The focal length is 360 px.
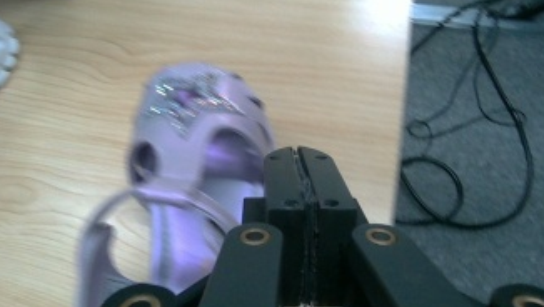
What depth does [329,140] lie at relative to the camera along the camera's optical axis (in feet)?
0.678

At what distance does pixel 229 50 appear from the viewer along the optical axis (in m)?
0.256

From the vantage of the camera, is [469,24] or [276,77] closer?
[276,77]

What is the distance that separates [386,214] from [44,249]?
0.173 meters

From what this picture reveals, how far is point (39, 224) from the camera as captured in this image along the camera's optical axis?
19.0cm

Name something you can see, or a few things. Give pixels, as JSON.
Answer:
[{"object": "cables", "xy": [481, 124]}]

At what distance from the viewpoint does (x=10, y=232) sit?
18.8 cm

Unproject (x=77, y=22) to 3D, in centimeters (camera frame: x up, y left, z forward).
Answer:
(10.7, 15.9, 29.2)

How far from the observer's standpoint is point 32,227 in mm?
189

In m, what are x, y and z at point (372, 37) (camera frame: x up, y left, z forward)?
(0.080, -0.070, 0.252)

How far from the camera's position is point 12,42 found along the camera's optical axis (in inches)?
10.50

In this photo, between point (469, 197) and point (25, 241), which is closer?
point (25, 241)

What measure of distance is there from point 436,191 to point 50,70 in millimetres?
830

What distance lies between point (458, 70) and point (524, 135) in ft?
0.847

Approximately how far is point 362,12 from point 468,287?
0.694 meters

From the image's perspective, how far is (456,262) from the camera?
0.772 meters

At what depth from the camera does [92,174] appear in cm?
20.5

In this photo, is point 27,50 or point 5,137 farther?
point 27,50
